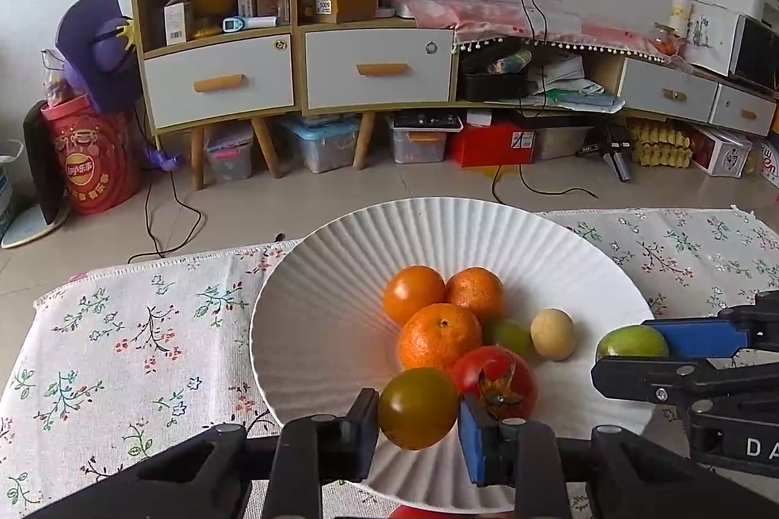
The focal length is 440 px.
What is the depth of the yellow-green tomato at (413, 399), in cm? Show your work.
Actual span ≈ 2.7 cm
Opposite edges: (398, 375), (438, 441)
Span in the image = √((438 - 398)² + (441 - 375)²) = 77 px
Distance from the camera = focal length · actual span / span in the image = 440 · 2.7 / 77 = 15.4 cm
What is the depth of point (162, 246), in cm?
86.2
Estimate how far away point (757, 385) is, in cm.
9.9
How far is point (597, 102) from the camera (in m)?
1.085
